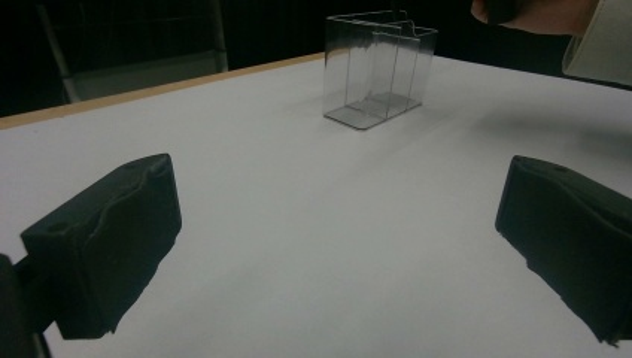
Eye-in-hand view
Prompt: Is the spot at pixel (x=280, y=30) farther from the camera than the organizer seen at (x=376, y=70)?
Response: yes

Prompt: Is the spot at pixel (x=105, y=188) farther from the camera than the spot at pixel (x=48, y=96)?
Response: no

Prompt: Is the spot at pixel (x=275, y=167) farther from the camera than the spot at pixel (x=133, y=15)?
Response: no

